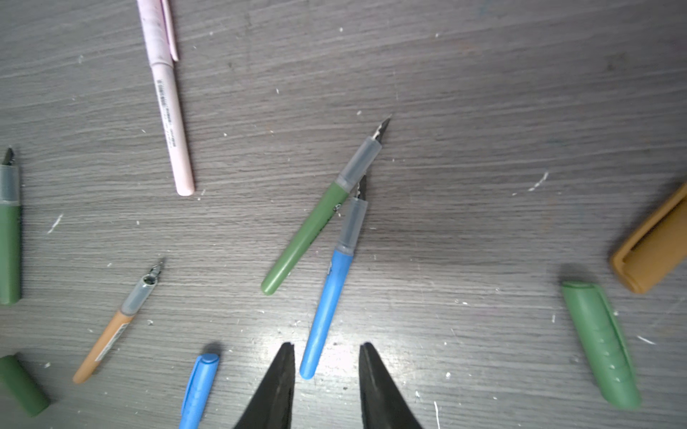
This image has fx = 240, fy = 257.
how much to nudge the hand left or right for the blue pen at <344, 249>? Right 0.7 cm.
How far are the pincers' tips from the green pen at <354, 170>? 8.7 cm.
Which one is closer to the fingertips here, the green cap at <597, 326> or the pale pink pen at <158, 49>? The green cap.
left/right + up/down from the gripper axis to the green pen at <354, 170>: Right 1.2 cm, up 4.9 cm.
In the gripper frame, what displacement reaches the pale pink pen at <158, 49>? Left 11.5 cm, up 10.9 cm, forward 12.3 cm.
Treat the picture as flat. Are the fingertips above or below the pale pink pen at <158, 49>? Below.
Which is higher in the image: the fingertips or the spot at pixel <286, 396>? The fingertips.
